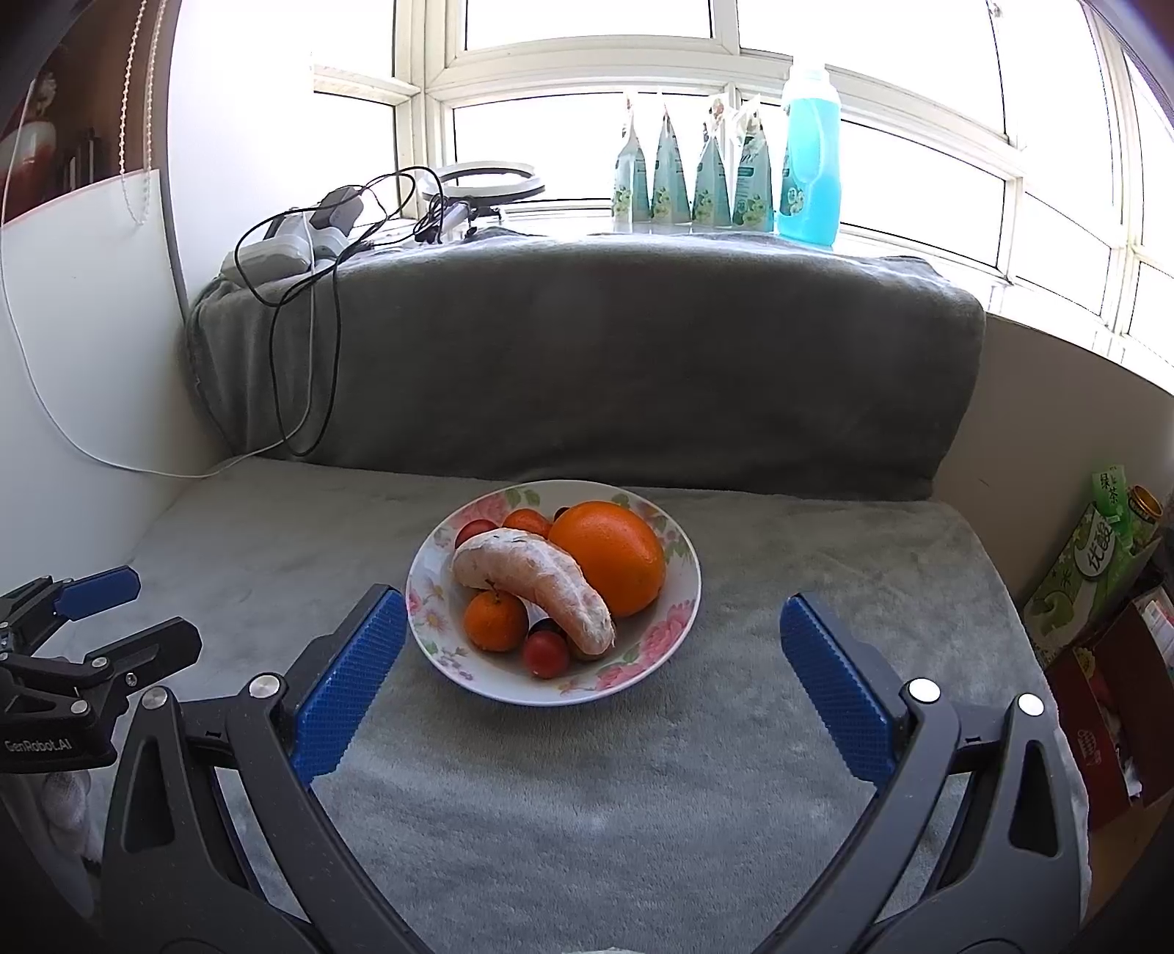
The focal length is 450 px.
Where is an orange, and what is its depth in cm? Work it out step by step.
Pixel: (617, 551)
Opposite edges: (575, 505), (654, 598)
Apparent span = √((654 − 575)² + (598 − 505)²) = 122 px
Actual span ≈ 7.0 cm
Distance from the camera = focal length × actual span ÷ apparent span = 450 × 7.0 ÷ 122 = 25.8 cm
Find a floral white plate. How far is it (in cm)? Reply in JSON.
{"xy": [650, 637], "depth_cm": 23.7}
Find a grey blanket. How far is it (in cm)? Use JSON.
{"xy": [666, 816], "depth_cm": 16.5}
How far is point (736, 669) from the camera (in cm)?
23.4
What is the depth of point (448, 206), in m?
0.627
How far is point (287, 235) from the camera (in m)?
0.349
